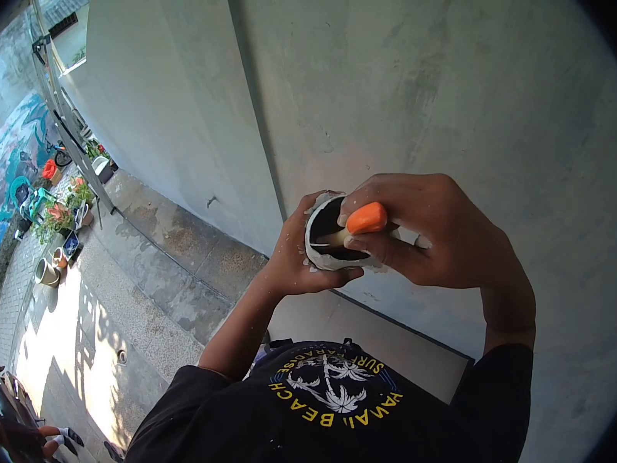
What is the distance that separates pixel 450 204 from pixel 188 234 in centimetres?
199.0

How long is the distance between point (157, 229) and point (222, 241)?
686mm

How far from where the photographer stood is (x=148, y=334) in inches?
52.82

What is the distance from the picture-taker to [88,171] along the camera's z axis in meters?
1.544

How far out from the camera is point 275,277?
0.301 meters

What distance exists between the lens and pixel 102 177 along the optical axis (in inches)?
85.82

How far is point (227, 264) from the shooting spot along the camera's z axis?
1.630 meters

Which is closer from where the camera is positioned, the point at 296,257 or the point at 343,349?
the point at 296,257

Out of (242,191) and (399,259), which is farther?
(242,191)

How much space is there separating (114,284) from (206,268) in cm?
96.8

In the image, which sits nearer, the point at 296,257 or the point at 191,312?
the point at 296,257

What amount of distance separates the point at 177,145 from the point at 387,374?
125.9 cm

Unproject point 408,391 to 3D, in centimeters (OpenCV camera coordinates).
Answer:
(12.7, 19.8, 22.8)

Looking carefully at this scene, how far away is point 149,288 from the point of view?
152.5cm

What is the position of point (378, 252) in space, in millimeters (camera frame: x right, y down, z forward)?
(50, 15, 165)

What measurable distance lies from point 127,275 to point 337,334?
69.52 inches

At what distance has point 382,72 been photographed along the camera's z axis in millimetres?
316

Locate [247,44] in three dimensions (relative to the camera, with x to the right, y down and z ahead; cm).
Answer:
(-12.2, -39.5, 37.2)

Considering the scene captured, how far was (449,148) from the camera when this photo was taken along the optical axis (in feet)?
1.178

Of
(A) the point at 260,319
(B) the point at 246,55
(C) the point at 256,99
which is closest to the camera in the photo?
(A) the point at 260,319

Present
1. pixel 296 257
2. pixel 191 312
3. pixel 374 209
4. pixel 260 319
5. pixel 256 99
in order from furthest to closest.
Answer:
pixel 191 312 > pixel 256 99 > pixel 260 319 > pixel 296 257 > pixel 374 209

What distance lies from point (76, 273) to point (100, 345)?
0.895 metres

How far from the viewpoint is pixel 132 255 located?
1673 millimetres
